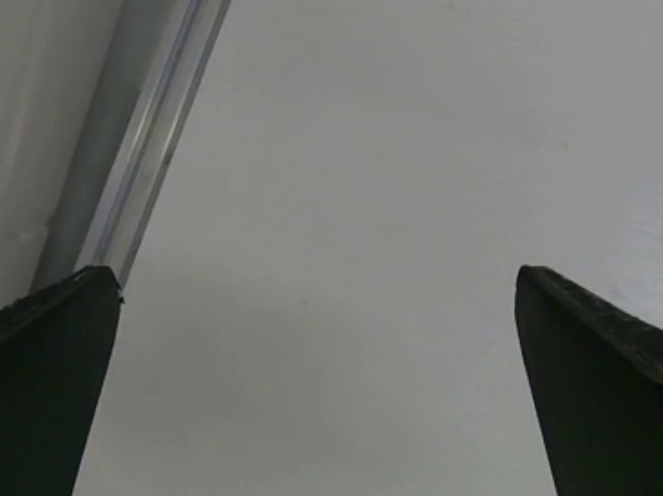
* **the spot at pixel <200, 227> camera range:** 0.400 meters
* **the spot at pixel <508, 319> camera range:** 0.355 meters
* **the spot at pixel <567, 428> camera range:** 0.115 meters
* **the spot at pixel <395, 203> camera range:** 0.375 meters
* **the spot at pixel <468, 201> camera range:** 0.366 meters
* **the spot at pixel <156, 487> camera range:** 0.389 meters
